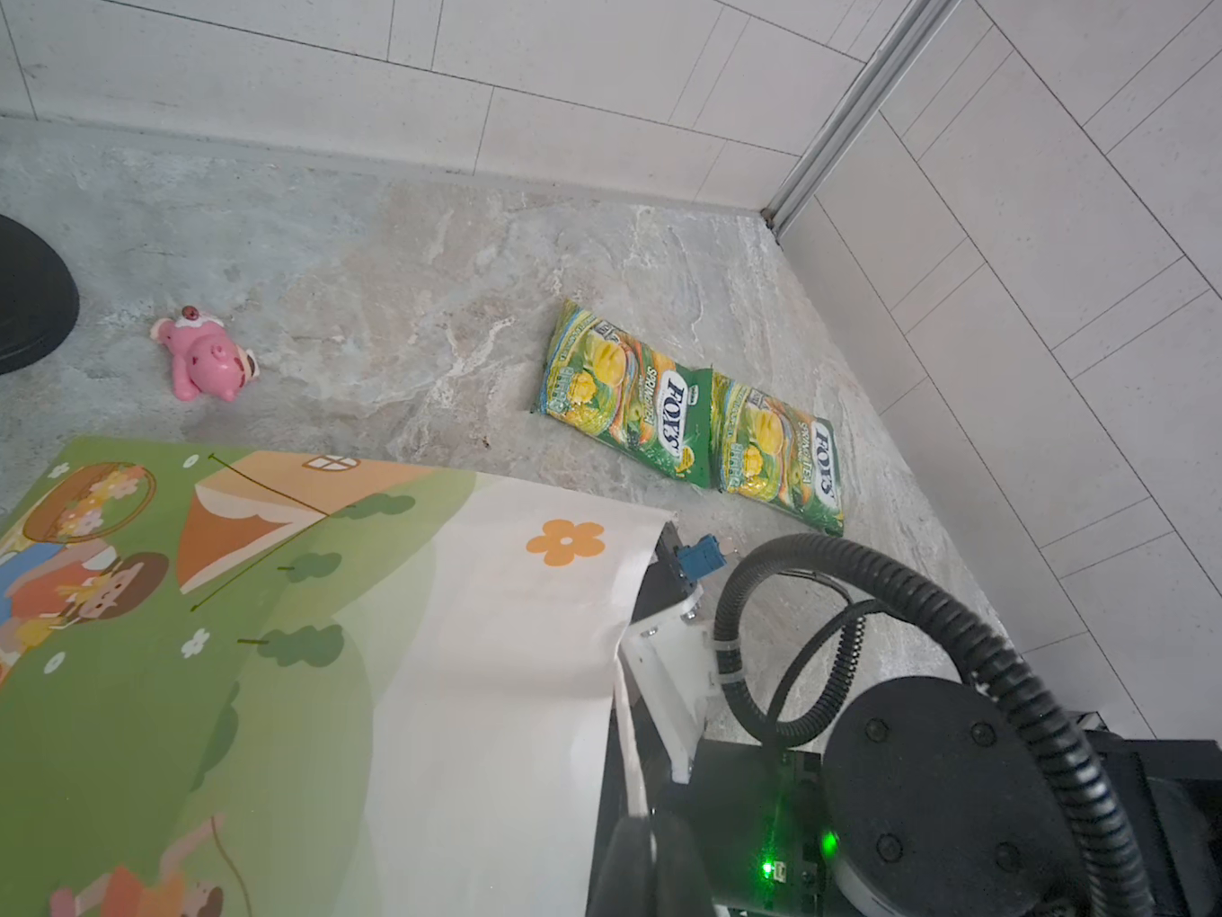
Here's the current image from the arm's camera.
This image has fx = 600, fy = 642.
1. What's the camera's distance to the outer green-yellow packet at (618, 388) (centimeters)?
54.6
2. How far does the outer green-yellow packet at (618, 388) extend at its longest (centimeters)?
17.2
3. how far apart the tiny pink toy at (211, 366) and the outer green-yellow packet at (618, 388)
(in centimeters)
29.9
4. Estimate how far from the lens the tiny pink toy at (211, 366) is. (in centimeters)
37.6
